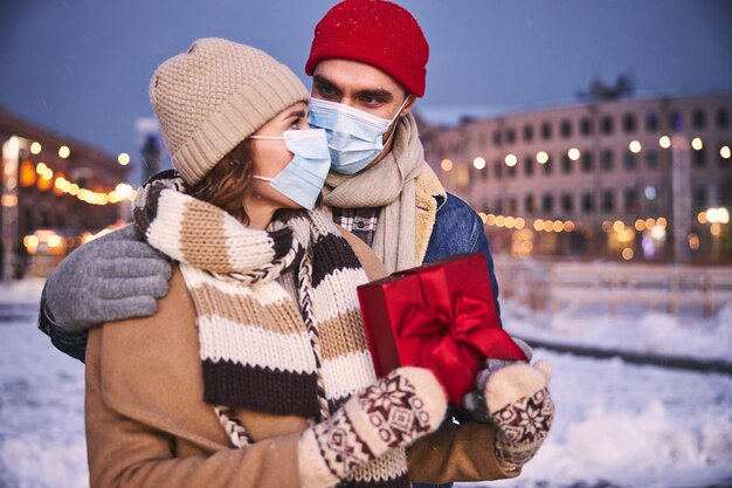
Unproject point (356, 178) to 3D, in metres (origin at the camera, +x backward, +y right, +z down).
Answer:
(-2.69, -0.04, -0.25)

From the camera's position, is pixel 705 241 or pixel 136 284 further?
pixel 705 241

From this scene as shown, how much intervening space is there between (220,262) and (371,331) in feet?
1.42

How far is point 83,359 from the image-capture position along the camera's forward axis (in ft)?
6.76

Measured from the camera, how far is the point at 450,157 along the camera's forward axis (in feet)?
219

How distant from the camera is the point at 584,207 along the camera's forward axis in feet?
193

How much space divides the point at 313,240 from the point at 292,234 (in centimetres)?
19

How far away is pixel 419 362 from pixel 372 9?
5.31 feet

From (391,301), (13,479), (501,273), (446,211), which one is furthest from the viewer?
(501,273)

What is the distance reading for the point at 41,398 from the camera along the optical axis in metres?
7.93

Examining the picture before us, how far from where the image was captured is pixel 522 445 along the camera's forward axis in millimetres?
1761

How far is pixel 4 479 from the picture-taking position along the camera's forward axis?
5.08 metres

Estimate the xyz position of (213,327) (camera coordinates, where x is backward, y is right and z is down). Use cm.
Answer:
(-178, -39, 21)

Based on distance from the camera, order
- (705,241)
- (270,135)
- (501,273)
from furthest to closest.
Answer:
(705,241) → (501,273) → (270,135)

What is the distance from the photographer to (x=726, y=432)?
622 cm

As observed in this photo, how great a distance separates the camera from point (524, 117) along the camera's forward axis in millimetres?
59500

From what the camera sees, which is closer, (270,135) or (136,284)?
(136,284)

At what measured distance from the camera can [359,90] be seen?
9.14 feet

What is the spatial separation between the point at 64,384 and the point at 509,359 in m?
8.25

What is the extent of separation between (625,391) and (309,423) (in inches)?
300

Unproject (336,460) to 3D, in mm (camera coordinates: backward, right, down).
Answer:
(-1593, -68, 493)

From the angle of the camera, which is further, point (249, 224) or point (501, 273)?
point (501, 273)

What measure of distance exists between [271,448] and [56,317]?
689 mm
